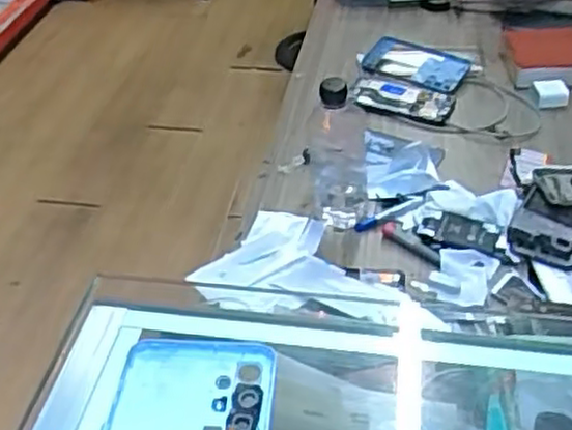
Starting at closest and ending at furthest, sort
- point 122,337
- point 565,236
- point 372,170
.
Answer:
point 122,337 < point 565,236 < point 372,170

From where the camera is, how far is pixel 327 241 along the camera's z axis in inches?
35.65

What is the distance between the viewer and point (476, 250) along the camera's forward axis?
0.856 m

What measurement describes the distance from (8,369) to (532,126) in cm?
125.3

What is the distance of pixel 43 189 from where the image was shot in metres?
2.310

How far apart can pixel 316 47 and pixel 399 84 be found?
0.661 ft

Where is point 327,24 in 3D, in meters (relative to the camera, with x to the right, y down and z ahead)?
(0.073, -0.329, 1.296)

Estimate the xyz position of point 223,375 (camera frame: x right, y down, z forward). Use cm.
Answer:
(-3.1, 7.9, 38.0)

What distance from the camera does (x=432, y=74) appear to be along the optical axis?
112.6 cm

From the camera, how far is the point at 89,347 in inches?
16.07

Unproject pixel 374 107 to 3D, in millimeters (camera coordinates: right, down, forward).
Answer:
(127, -154, 1085)

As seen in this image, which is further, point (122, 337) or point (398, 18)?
point (398, 18)

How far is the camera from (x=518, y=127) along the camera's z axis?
1.029m

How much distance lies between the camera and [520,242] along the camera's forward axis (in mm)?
855

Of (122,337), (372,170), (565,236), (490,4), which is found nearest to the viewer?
(122,337)

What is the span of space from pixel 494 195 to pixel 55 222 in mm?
1456

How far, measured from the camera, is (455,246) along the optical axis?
863 millimetres

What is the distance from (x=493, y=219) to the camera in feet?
2.850

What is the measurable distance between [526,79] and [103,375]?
2.800 feet

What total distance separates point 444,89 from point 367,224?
306 mm

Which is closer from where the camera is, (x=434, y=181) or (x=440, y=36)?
(x=434, y=181)

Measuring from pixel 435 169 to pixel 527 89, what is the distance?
242 millimetres
